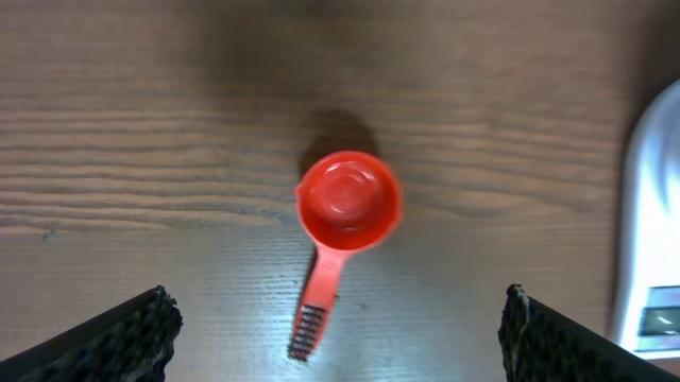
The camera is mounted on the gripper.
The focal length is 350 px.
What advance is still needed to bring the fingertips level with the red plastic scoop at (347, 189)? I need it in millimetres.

137

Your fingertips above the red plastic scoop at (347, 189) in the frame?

no

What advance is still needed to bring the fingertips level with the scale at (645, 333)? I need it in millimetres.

114

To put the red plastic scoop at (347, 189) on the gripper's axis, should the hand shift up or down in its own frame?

down

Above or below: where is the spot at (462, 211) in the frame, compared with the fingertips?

above

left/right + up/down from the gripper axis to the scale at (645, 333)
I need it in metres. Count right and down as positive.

(0.228, 0.137)

